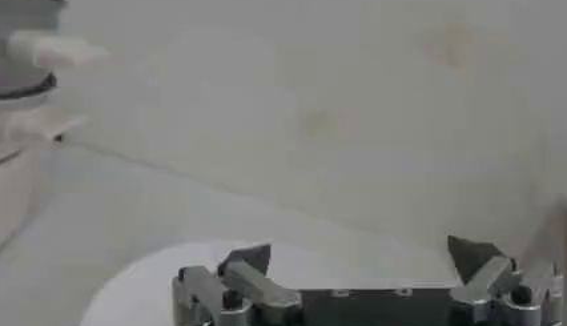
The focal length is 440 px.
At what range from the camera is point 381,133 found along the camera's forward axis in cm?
65.1

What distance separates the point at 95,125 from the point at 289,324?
0.625 m

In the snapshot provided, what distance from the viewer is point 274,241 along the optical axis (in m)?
0.572

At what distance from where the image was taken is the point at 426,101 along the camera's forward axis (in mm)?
631

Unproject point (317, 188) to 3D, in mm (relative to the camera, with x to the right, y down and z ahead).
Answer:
(55, 39, 682)

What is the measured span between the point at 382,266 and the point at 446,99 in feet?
0.871

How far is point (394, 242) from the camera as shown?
67.5 cm

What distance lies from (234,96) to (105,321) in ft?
1.243

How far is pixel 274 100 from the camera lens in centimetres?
64.7

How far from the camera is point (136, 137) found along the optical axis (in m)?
0.678

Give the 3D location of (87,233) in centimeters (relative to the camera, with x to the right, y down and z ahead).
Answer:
(-20.2, 7.3, 48.4)

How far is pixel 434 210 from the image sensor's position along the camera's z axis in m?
0.683

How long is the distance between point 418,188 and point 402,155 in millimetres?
63

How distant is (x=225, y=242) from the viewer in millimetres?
488

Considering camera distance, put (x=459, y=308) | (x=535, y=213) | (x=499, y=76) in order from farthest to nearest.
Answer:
1. (x=535, y=213)
2. (x=499, y=76)
3. (x=459, y=308)

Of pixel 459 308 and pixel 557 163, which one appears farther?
pixel 557 163

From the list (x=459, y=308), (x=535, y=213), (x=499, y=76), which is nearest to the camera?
(x=459, y=308)

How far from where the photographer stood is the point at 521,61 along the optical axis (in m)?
0.604

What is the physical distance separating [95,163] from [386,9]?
0.465 metres

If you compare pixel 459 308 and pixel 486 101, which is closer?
pixel 459 308

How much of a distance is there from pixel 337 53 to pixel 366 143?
0.141 m

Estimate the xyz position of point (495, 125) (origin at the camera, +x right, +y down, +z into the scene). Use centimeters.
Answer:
(32.9, -5.7, 63.5)
